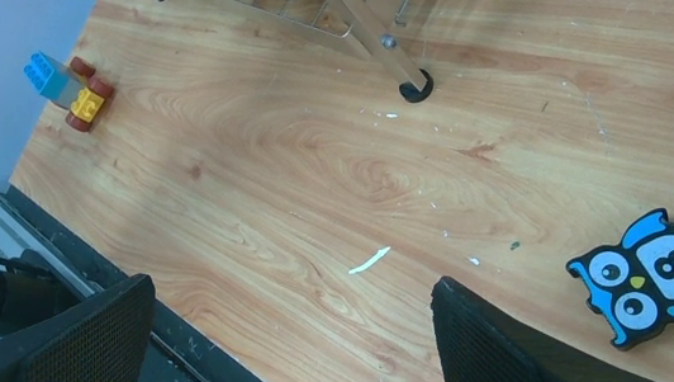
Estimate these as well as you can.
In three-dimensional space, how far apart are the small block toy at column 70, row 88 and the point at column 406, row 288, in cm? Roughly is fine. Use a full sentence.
The estimated distance from the point at column 406, row 288 to the small block toy at column 70, row 88 is 45 cm.

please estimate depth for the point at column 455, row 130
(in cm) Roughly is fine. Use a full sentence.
The camera is separated from the point at column 455, row 130 by 37 cm.

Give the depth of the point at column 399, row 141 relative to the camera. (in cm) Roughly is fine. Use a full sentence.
Seen from the camera, the point at column 399, row 141 lies at a depth of 39 cm.

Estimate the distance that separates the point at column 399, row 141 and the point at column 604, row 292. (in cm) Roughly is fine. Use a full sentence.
The Euclidean distance from the point at column 399, row 141 to the point at column 604, row 292 measures 17 cm.

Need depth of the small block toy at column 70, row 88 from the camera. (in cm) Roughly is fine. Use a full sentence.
Looking through the camera, the small block toy at column 70, row 88 is about 59 cm away.

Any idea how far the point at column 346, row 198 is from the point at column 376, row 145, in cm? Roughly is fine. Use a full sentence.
The segment joining the point at column 346, row 198 and the point at column 376, row 145 has a length of 4 cm.

